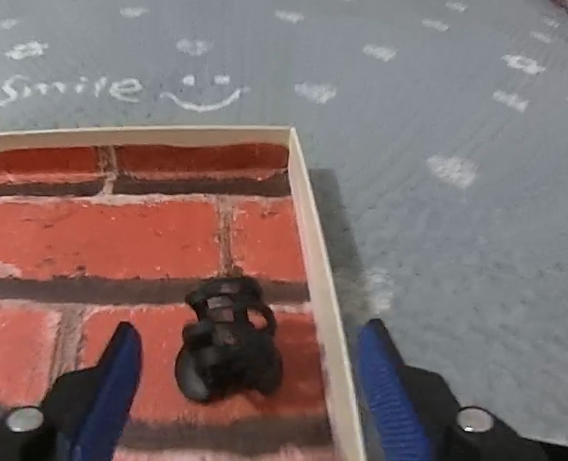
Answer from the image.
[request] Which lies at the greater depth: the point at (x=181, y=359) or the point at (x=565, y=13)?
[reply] The point at (x=565, y=13), by depth.
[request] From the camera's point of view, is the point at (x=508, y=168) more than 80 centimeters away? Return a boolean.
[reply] False
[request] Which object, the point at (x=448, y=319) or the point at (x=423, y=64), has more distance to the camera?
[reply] Looks like the point at (x=423, y=64).
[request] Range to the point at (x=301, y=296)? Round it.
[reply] Looks like 24 centimeters.
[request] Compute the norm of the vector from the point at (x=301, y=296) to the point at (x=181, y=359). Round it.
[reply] Around 7 centimeters, point to point.
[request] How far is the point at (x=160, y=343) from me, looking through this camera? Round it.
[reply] That's 21 centimeters.
